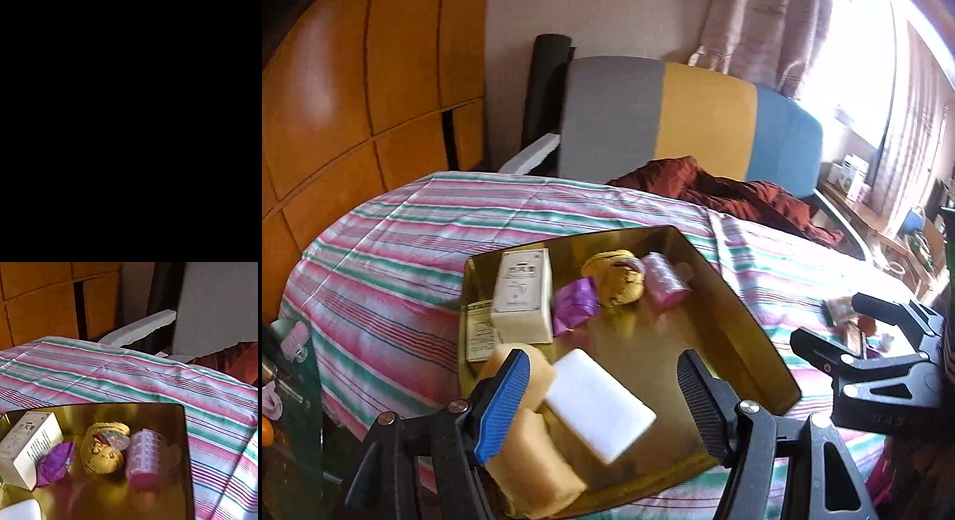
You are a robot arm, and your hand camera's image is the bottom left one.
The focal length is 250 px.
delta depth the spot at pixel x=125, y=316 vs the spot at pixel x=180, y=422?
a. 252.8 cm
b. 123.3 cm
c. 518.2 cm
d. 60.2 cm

b

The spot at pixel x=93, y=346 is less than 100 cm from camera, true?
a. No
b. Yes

b

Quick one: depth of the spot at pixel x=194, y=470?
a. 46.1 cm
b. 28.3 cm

b

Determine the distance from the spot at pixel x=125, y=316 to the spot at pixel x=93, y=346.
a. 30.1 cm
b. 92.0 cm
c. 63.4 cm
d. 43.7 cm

b

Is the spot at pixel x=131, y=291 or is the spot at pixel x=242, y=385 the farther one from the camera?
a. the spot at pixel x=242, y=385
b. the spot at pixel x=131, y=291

b

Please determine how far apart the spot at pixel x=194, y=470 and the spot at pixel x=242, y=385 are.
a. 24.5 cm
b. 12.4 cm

a

